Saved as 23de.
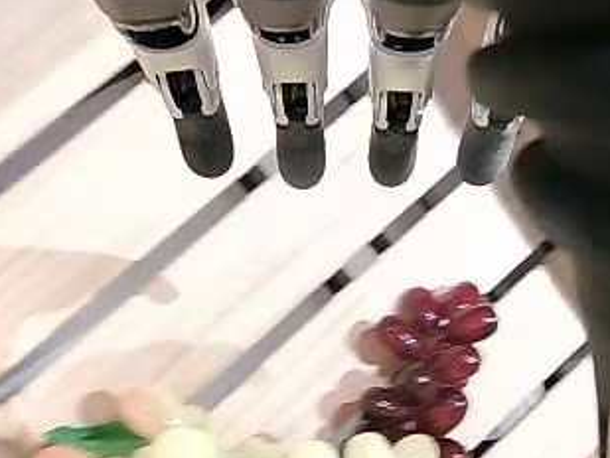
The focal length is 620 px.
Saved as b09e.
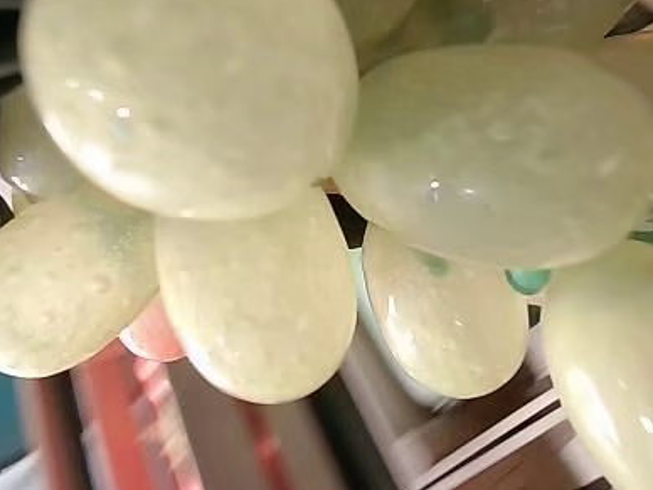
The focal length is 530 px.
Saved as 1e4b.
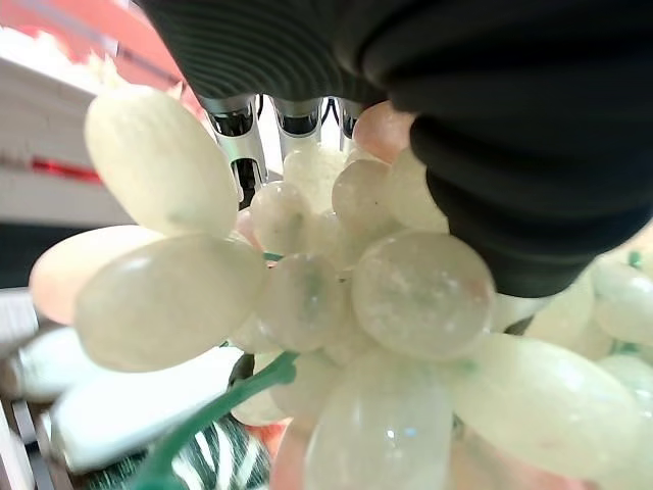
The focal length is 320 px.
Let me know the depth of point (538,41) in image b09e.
7.7 cm
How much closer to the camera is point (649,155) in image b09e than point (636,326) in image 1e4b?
2.5 cm
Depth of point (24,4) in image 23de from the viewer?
31.6 cm
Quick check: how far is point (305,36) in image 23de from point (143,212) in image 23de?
21.5 cm
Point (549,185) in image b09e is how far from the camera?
6.2 cm
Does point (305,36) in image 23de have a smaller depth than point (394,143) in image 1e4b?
no
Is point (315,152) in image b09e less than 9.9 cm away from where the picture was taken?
yes
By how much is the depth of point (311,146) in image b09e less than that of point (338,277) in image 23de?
28.9 cm
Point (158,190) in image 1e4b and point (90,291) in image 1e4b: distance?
2.4 cm
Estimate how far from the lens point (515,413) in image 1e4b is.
6.6 cm
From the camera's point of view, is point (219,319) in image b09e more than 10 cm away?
no
